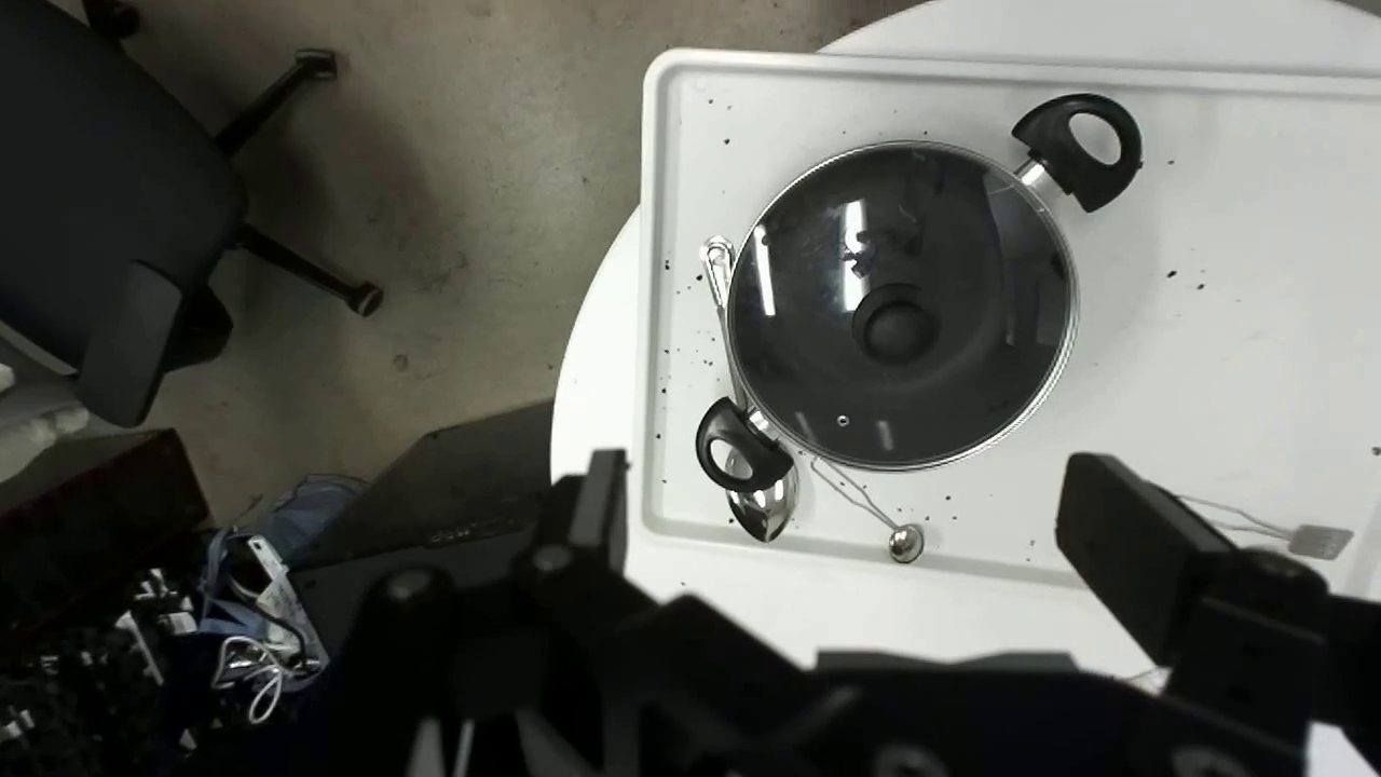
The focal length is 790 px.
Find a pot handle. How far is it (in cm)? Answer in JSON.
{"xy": [1091, 179], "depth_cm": 52.5}
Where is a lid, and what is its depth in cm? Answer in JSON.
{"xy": [899, 311], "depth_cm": 54.7}
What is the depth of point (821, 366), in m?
0.652
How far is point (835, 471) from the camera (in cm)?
75.4
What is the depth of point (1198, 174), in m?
0.614
